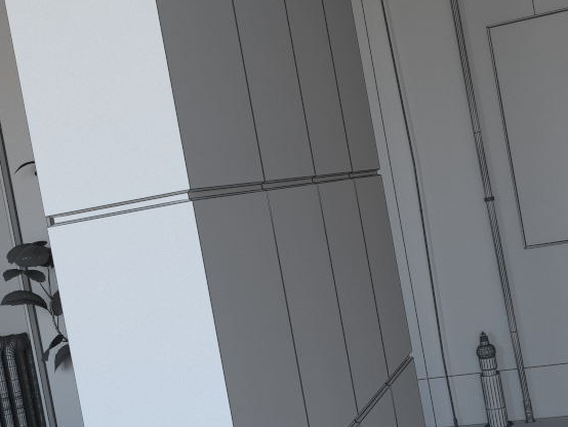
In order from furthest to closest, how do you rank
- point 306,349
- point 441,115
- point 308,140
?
point 441,115
point 308,140
point 306,349

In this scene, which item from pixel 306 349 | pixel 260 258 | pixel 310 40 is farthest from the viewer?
pixel 310 40

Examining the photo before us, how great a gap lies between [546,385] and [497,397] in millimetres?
311

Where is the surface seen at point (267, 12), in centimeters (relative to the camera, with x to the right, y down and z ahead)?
(-5, -62, 284)

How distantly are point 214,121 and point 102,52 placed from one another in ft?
1.08

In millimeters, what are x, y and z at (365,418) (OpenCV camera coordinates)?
(282, 708, 3134)

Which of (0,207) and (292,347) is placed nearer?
(292,347)

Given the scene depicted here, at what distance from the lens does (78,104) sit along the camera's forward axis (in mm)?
2158

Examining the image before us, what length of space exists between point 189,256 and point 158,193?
6.4 inches

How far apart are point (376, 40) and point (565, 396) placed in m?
2.42

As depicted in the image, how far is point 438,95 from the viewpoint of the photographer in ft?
18.0

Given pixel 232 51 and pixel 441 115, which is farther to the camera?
pixel 441 115

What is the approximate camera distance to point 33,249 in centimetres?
527

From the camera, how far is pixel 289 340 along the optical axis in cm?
254

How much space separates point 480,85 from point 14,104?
284cm

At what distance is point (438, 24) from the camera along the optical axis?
545 centimetres

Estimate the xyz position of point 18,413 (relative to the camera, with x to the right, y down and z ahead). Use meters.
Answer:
(-1.79, 1.35, 6.17)

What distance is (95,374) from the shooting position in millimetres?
2194

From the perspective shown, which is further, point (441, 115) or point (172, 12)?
point (441, 115)

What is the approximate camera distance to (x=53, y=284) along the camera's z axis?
5.67 metres

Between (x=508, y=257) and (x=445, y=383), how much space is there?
2.88 ft

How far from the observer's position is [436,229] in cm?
554

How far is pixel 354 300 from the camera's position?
3246 millimetres
